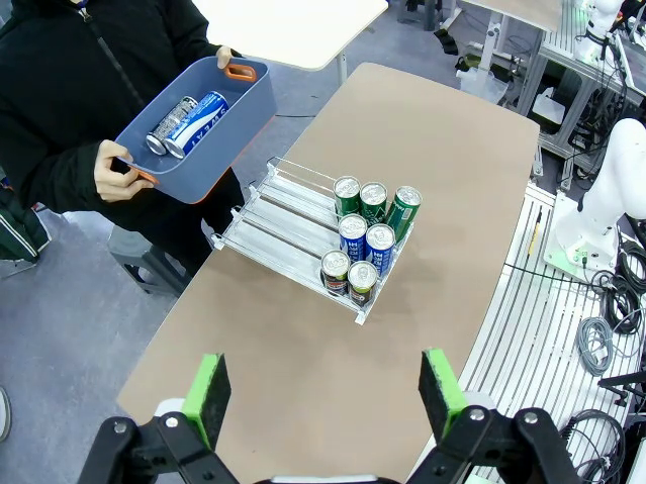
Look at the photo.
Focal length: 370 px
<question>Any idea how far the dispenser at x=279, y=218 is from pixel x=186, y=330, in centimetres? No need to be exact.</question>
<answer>About 33 cm.</answer>
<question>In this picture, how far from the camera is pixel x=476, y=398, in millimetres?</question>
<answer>About 107 mm.</answer>
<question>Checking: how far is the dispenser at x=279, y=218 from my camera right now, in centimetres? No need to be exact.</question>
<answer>About 83 cm.</answer>
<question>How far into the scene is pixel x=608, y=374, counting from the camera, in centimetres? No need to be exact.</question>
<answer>About 69 cm.</answer>
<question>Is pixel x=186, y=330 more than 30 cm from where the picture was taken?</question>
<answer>Yes.</answer>
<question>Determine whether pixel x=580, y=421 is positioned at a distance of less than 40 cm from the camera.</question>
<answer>No.</answer>
